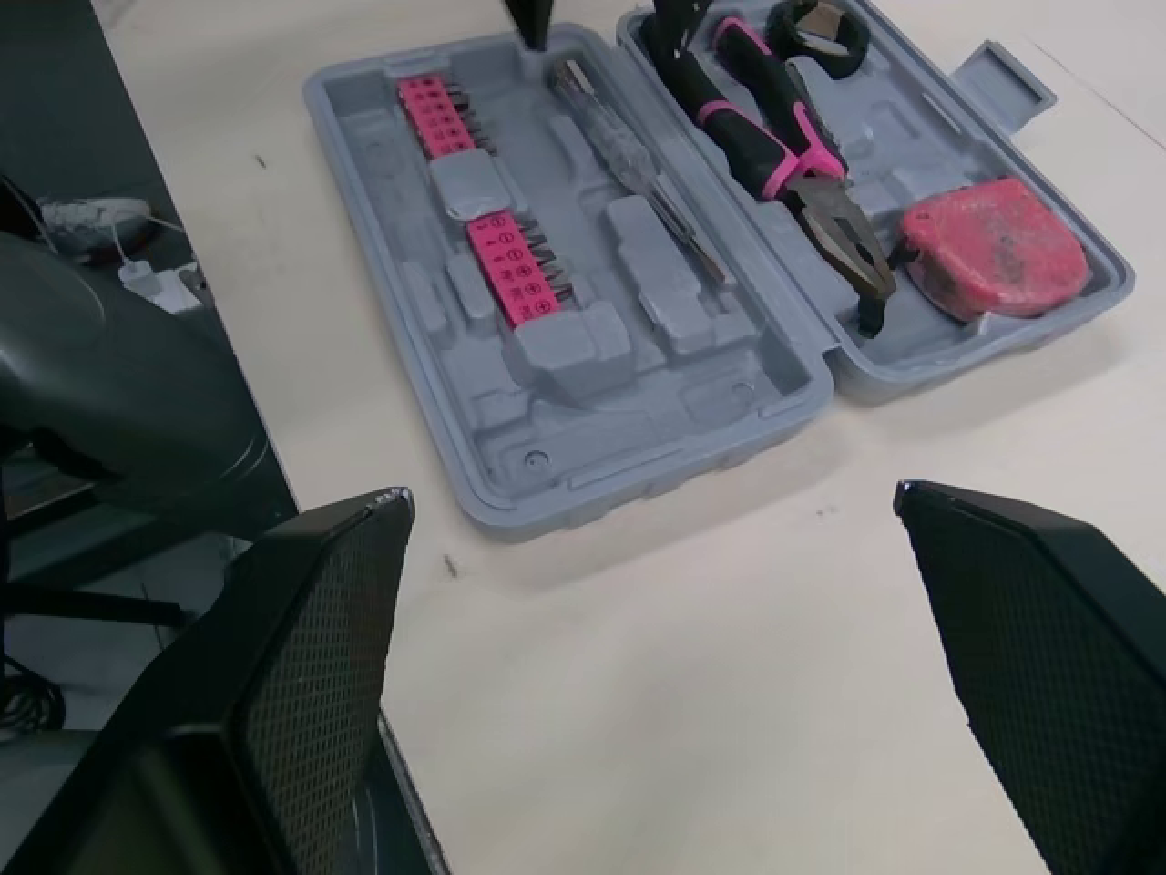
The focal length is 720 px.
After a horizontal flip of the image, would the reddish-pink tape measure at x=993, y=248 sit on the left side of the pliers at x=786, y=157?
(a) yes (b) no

(a) yes

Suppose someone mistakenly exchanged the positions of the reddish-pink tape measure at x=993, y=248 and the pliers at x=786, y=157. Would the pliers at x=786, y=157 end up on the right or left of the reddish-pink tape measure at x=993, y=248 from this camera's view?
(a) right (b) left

(a) right

